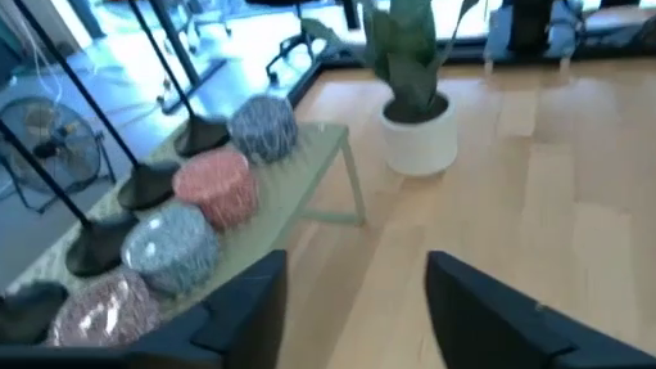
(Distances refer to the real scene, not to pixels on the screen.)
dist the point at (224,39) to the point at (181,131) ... 148 in
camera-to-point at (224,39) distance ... 154 in
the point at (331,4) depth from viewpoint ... 115 in
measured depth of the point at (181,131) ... 18 in
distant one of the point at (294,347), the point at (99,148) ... the point at (99,148)
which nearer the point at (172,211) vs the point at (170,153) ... the point at (172,211)
